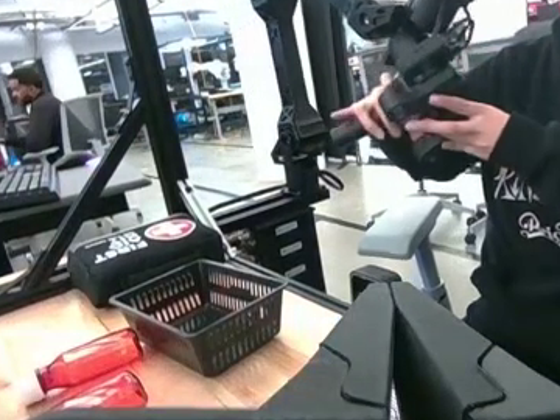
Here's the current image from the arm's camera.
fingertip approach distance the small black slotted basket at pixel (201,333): 27.2 centimeters
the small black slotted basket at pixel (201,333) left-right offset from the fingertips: left 13.4 centimeters
